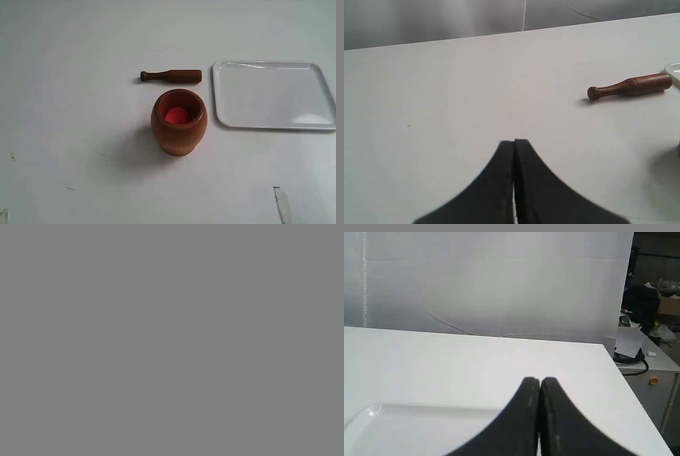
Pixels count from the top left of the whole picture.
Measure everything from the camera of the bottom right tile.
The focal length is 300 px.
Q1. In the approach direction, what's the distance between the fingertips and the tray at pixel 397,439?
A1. The along-axis distance from the fingertips to the tray at pixel 397,439 works out to 8.3 in.

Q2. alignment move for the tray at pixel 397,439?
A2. The lateral and vertical move bringing the gripper in line with the tray at pixel 397,439 is 6.9 in left and 7.5 in down.

